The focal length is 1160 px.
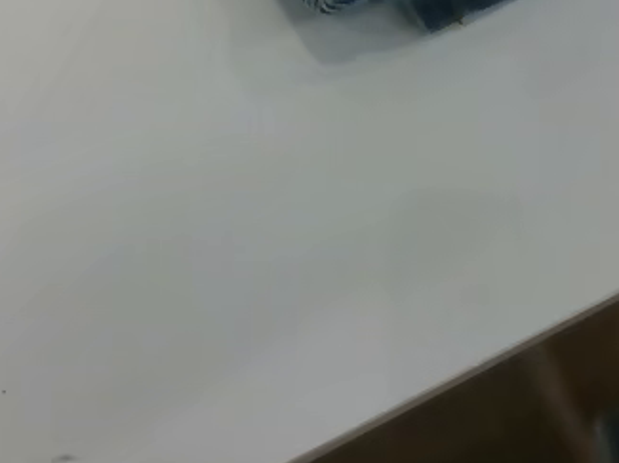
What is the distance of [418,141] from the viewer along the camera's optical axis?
0.43 meters

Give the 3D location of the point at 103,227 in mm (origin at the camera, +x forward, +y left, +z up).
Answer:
(417, 73, 1)

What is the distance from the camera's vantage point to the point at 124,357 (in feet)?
1.31

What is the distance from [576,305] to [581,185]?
0.153 feet

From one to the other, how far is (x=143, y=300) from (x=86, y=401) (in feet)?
0.13

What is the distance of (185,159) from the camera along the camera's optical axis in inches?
16.86

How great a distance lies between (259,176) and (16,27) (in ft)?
0.36

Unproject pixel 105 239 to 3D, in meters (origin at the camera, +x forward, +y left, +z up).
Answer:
(0.416, 0.072, -0.003)

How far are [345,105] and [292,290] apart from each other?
0.250 ft

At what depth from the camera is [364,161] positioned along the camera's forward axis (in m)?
0.43

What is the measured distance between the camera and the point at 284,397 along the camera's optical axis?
1.304ft

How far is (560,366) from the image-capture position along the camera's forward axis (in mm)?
1202

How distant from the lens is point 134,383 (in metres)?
0.40

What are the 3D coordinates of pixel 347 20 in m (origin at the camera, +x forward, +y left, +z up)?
(0.450, -0.015, 0.082)

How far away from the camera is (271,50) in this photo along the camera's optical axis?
1.452ft

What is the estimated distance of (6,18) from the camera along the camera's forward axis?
1.463 ft

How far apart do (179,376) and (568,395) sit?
858 mm

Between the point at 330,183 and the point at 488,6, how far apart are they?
9.9 centimetres
